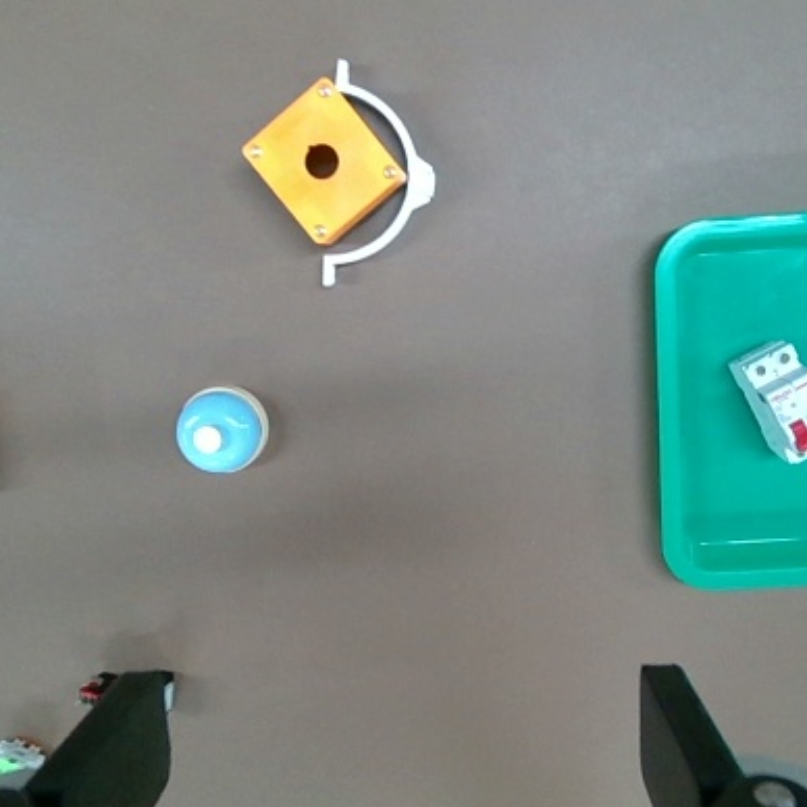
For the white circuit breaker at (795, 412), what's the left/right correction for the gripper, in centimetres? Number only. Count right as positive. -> +23.1
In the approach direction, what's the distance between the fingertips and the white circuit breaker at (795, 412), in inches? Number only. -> 13.8
